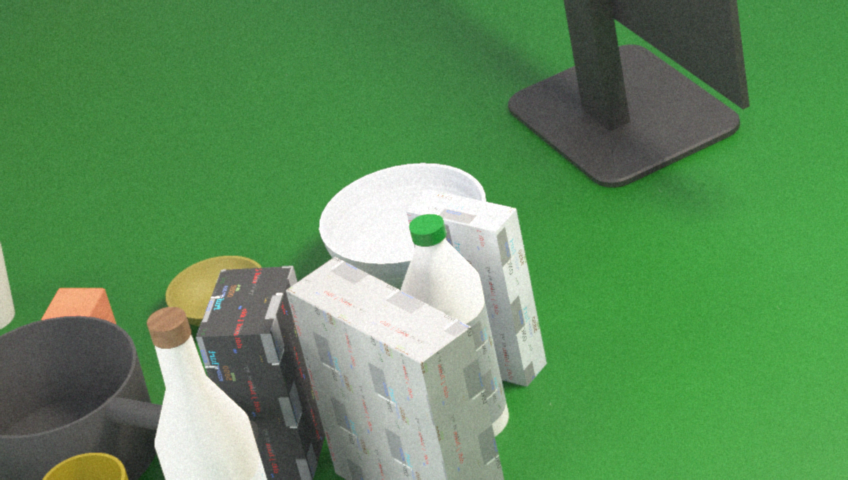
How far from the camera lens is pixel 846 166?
229.8 centimetres

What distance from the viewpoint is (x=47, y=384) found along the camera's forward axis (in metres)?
2.20

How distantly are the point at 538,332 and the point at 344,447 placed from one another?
0.21m

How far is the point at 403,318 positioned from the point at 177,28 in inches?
38.39

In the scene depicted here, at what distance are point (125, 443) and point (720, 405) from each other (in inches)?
20.63

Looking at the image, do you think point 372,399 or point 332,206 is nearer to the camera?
point 372,399

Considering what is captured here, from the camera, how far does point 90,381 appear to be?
2.21m

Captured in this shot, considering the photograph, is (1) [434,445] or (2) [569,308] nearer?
(1) [434,445]

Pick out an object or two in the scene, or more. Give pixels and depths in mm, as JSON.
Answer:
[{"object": "box", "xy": [392, 380], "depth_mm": 1888}]

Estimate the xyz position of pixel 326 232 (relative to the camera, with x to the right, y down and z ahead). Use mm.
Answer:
(-94, -7, 2266)

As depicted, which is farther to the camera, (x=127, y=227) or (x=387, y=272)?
(x=127, y=227)

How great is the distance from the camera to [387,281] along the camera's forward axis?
2208 mm

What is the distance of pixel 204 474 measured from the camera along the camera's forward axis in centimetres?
181.9

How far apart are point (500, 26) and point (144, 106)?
0.41 metres

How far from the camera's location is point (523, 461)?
2.03m

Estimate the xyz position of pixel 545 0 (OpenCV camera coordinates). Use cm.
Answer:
(13.8, -27.1, 266.5)

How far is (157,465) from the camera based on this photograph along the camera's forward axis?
2120mm

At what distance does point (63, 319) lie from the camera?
7.110 feet
